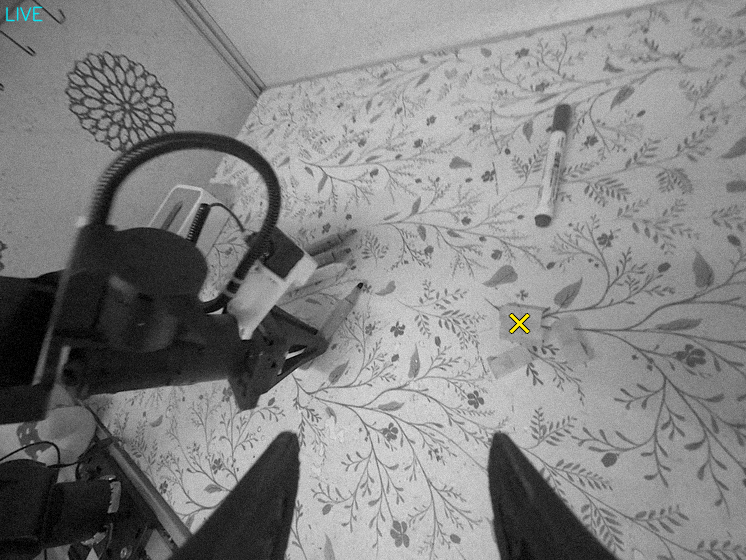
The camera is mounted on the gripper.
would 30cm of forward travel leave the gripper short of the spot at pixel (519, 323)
no
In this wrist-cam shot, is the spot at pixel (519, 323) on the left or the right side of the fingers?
right
